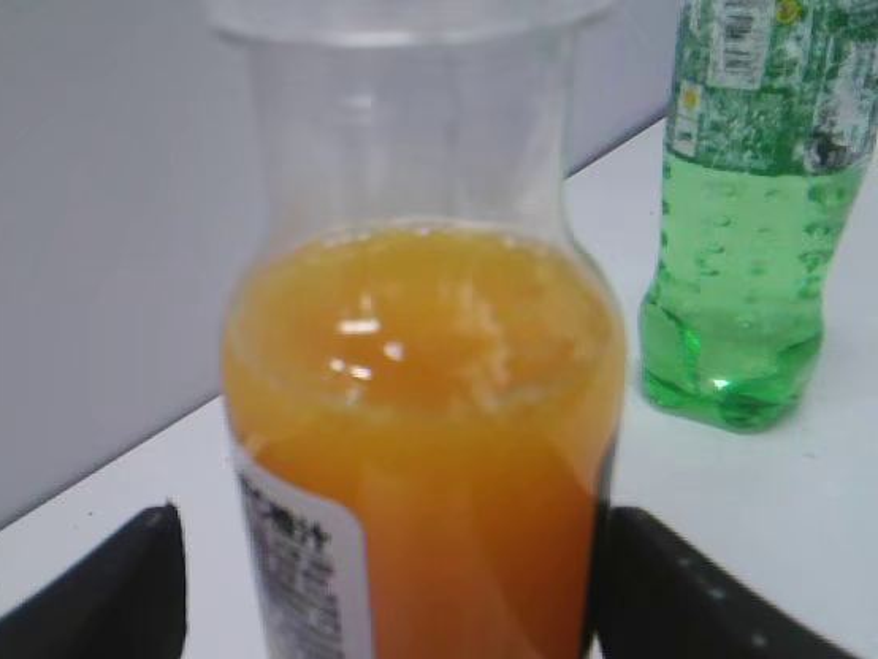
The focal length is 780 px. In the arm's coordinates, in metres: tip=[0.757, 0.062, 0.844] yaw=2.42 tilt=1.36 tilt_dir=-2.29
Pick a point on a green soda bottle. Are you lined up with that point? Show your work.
Green soda bottle: at (774, 103)
Going straight down, the gripper lands: below the image
Gap right in the image ≈ 0.109 m
Gap up in the image ≈ 0.141 m
Image right, in the arm's axes = (cos(yaw), sin(yaw)) = (cos(2.42), sin(2.42)) = (-0.751, 0.661)
Image up, in the arm's axes = (-sin(yaw), cos(yaw)) = (-0.661, -0.751)
Move = gap right · image right + gap up · image up = 0.109 · (-0.751, 0.661) + 0.141 · (-0.661, -0.751) = (-0.175, -0.034) m
Target = tip + move = (0.757, 0.062) + (-0.175, -0.034) = (0.582, 0.028) m
Distance to move = √((-0.175)² + (-0.034)²) = 0.178 m
Lined up (within 0.02 m)? 0.178 ≥ 0.02, so no
